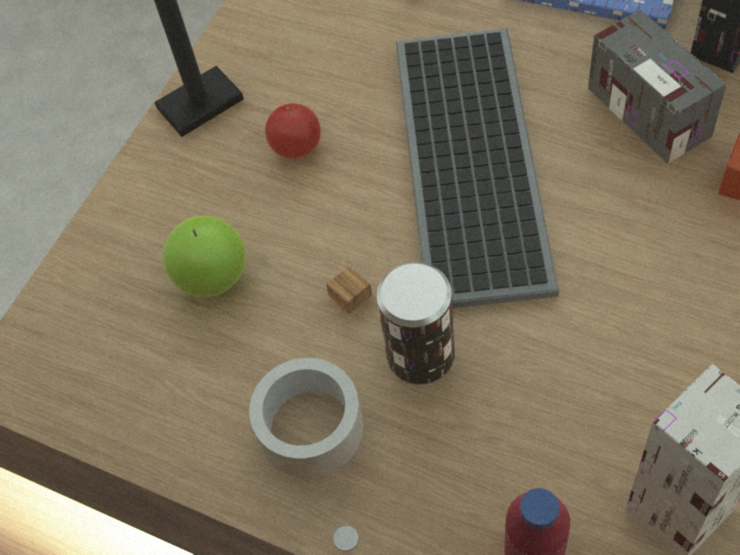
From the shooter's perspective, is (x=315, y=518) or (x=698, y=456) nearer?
(x=698, y=456)

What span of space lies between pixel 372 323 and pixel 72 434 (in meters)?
0.31

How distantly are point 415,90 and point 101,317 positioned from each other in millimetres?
422

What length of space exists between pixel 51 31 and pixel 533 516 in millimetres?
1979

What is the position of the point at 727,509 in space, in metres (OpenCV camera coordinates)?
(0.296, 0.192, 0.901)

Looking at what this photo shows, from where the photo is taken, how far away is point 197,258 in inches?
41.54

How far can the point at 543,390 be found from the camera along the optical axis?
3.364ft

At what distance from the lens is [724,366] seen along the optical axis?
1021 millimetres

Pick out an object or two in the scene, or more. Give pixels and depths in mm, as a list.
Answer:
- coin (345, 538): 965 mm

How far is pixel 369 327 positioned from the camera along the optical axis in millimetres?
1078

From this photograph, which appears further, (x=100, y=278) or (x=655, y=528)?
(x=100, y=278)

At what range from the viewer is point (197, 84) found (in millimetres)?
1211

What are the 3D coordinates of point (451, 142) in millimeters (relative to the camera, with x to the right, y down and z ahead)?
(88, -145, 1173)

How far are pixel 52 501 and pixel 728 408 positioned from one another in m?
0.48

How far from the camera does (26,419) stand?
3.474 ft

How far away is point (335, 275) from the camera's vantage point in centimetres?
111.4

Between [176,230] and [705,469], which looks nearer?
[705,469]

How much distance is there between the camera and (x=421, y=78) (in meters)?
1.23
